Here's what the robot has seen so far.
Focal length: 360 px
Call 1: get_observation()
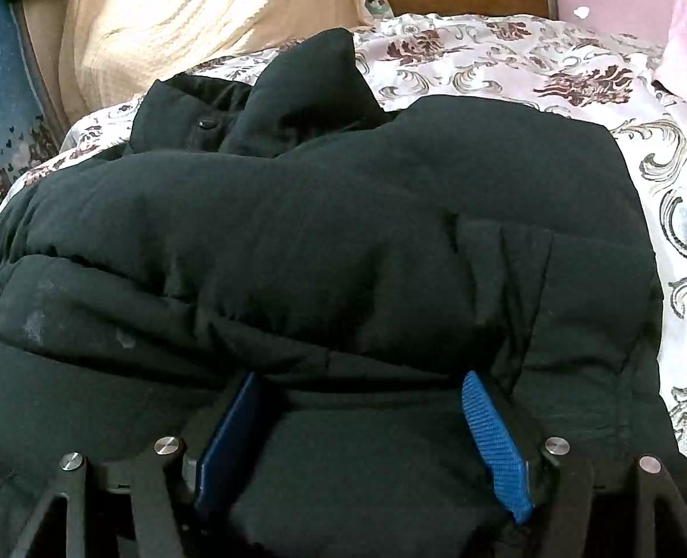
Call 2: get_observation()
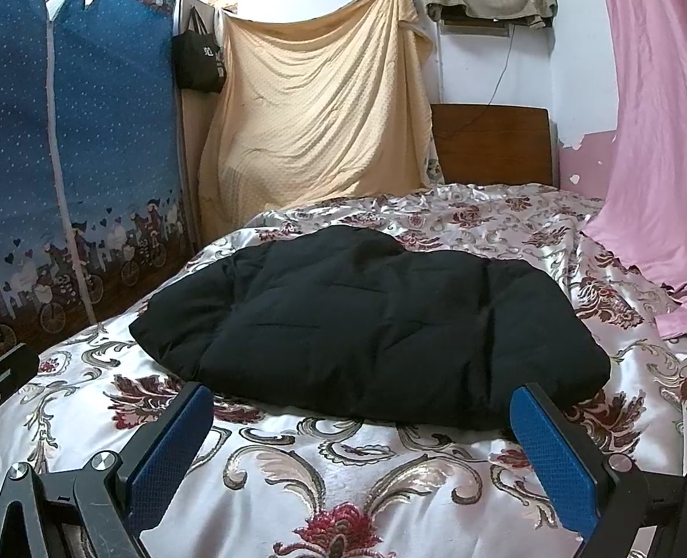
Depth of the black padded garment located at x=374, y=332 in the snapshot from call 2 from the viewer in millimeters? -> 320 millimeters.
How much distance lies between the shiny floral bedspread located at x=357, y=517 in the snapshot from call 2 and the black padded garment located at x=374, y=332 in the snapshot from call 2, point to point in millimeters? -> 180 millimeters.
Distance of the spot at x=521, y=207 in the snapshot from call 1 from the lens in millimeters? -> 118 millimeters.
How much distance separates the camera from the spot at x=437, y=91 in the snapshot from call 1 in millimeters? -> 352 millimeters.
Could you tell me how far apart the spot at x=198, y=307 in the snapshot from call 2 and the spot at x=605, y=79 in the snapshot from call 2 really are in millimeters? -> 1741 millimeters.
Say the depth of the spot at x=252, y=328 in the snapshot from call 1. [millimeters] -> 107 millimeters.
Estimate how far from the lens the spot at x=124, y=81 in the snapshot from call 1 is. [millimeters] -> 845 millimeters.
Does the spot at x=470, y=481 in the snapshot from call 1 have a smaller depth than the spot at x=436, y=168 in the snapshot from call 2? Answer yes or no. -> Yes.
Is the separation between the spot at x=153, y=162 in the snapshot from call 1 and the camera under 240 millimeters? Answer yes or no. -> Yes.
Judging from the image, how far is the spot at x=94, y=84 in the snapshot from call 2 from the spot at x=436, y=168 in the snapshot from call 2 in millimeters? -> 1714 millimeters.
